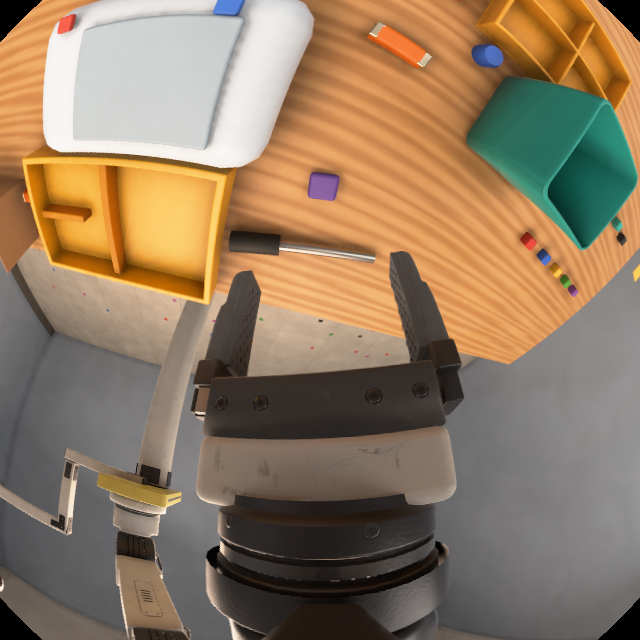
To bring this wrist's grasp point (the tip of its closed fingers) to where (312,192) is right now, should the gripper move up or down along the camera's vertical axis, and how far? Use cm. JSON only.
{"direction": "up", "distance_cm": 8.7}

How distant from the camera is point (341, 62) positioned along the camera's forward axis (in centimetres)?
11.9

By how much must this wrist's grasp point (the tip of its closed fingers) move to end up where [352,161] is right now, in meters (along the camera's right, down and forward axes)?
(0.027, -0.111, 0.060)

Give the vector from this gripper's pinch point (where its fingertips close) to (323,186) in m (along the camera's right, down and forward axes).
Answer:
(0.002, -0.091, 0.072)

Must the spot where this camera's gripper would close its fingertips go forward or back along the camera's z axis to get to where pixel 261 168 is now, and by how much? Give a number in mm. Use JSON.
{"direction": "forward", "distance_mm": 64}

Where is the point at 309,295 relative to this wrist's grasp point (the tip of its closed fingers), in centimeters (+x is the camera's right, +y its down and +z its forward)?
(-1.4, -0.6, 19.1)

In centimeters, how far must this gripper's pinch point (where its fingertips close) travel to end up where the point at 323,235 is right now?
13.7

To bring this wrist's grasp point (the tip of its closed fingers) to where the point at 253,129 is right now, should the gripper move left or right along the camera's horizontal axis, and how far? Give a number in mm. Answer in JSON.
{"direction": "left", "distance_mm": 43}

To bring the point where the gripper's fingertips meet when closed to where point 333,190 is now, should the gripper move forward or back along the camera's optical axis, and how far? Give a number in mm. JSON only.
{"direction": "forward", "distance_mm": 75}

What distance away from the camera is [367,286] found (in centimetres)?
30.7

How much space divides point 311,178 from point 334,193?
2.5 cm

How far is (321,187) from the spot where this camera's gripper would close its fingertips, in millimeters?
116

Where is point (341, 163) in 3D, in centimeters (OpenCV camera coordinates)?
(1.8, -13.4, 19.0)

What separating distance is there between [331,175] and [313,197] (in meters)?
0.026

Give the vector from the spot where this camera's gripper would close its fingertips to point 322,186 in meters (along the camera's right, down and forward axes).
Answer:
(0.001, -0.091, 0.072)

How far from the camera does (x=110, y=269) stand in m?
0.238

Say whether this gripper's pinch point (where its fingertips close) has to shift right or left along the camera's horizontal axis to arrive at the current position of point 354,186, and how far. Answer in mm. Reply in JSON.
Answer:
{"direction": "right", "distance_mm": 30}

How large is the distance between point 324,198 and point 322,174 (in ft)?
0.076

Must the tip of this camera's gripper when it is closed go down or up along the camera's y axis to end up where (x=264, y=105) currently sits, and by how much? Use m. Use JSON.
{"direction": "up", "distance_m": 0.107}

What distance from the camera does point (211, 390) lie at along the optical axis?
7.3cm
